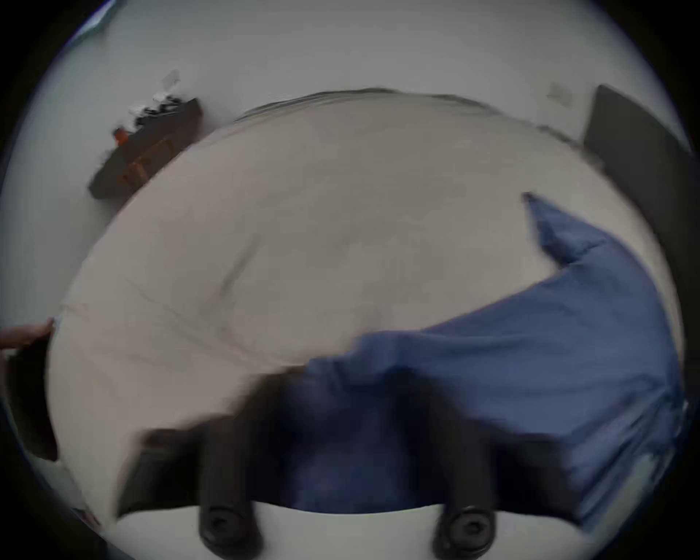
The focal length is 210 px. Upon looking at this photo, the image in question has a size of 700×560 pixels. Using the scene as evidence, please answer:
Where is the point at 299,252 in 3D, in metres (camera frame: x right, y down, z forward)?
(-0.046, -0.025, 0.181)

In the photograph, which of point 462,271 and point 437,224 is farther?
point 437,224

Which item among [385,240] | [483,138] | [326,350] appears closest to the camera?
[326,350]

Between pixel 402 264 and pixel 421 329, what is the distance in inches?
2.19

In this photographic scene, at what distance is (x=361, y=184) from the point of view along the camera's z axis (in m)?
0.236

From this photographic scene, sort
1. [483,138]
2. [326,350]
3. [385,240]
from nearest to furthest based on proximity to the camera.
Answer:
[326,350] < [385,240] < [483,138]

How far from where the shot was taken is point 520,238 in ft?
0.561

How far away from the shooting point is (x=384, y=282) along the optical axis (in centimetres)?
15.7

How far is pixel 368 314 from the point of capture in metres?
0.144

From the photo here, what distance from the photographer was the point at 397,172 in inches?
9.80

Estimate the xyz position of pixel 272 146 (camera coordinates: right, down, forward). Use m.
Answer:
(-0.172, -0.297, 0.375)

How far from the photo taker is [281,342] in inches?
5.38

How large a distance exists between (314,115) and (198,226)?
557mm

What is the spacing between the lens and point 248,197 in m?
0.252

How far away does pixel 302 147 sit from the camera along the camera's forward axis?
34.1 centimetres

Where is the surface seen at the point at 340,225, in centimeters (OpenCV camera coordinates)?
(-0.9, -5.4, 19.6)

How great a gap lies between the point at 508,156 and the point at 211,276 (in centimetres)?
54.8

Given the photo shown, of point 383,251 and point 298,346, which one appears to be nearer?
point 298,346

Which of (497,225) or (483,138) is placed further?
(483,138)

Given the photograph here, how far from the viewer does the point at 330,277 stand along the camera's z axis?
164mm

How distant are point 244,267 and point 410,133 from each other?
0.402m

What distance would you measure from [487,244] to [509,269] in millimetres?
33

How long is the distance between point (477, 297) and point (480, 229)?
84mm
